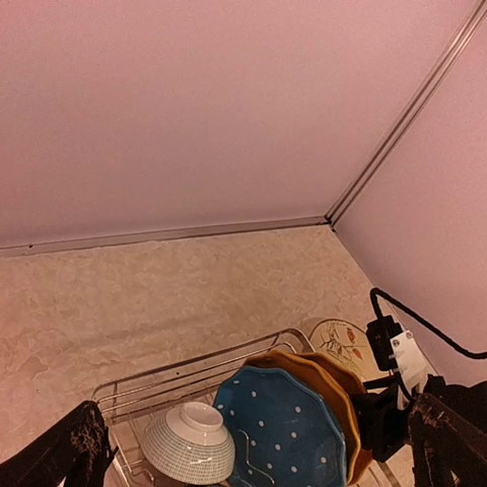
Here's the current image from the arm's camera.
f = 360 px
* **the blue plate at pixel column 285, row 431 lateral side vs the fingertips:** right
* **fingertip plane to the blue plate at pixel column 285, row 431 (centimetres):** 16.9
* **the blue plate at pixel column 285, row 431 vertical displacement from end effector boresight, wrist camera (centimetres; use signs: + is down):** 25.8
